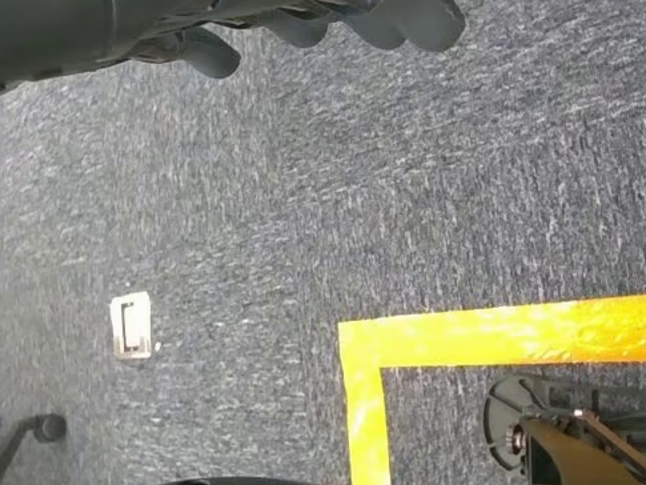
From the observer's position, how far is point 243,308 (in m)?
0.726

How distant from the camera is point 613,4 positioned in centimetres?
52.4

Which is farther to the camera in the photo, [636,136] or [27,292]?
[27,292]

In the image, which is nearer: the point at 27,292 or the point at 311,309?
the point at 311,309

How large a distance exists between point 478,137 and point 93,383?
0.667 m

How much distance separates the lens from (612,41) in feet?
1.709

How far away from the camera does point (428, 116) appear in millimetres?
614

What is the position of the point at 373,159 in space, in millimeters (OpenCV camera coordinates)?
(56, -93, 645)

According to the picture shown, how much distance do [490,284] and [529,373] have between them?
88mm

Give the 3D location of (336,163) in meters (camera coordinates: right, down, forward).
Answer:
(0.015, -0.092, 0.672)

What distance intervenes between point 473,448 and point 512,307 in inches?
5.47

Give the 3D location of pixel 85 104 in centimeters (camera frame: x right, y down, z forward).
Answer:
(-40.3, -23.4, 96.8)

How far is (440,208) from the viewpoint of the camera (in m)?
0.594

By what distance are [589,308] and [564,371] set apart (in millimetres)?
59

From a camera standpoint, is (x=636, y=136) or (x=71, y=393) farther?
(x=71, y=393)

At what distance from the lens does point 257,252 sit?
72.1cm

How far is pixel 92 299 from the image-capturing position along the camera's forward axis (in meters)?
0.900

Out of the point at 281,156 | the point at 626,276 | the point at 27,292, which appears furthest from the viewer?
the point at 27,292

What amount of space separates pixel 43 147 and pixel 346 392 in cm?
74.2

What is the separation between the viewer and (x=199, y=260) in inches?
30.54

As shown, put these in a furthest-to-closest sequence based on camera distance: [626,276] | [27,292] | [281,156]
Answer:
[27,292], [281,156], [626,276]

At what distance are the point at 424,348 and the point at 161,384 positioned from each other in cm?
39.4

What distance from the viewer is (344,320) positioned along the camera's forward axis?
0.642 m
